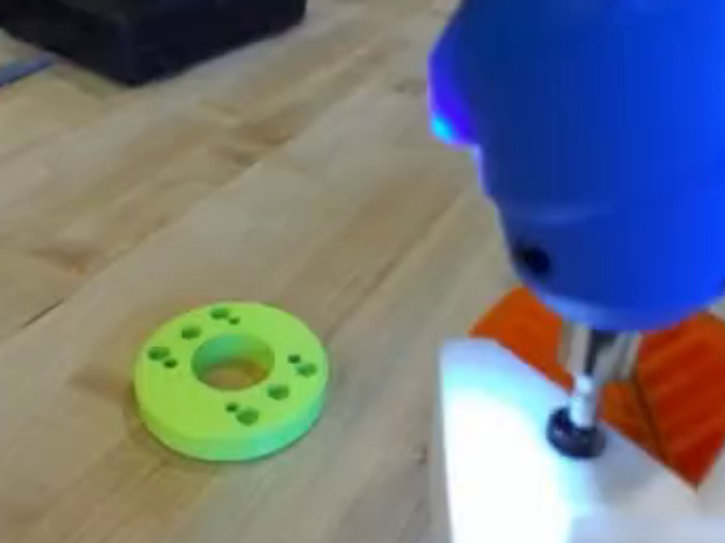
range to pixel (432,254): 47.8 cm
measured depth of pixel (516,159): 8.5 cm
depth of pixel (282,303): 43.1 cm
